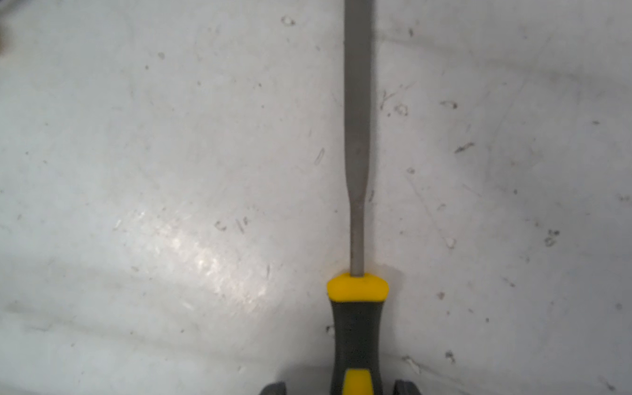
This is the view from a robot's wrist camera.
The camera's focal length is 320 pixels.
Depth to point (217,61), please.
About 3.8 inches.
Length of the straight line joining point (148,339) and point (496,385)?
About 4.2 inches.
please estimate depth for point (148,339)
About 3.9 inches.
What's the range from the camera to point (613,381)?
About 3.3 inches.
